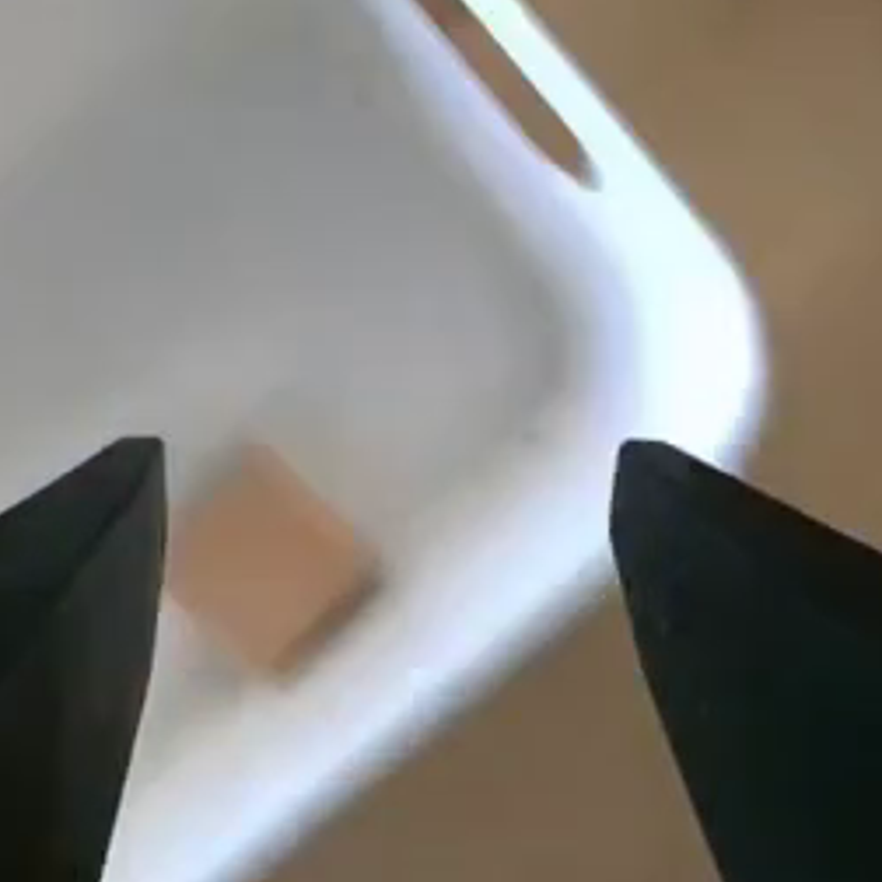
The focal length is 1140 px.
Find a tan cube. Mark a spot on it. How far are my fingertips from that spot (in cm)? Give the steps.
Where the fingertips would meet: pixel (409, 499), depth: about 11.0 cm
Tan cube: pixel (271, 565), depth: about 20.2 cm
Forward = object depth - fingertip depth = 20.2 - 11.0 = 9.2 cm
Right of the fingertips: about -1.6 cm
Down from the fingertips: about 2.8 cm
Distance = sqrt(forward^2 + right^2 + down^2) = sqrt(9.2^2 + (-1.6)^2 + 2.8^2) = 9.7 cm
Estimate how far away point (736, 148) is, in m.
0.235
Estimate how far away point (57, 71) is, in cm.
23.0
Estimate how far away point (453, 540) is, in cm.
22.3
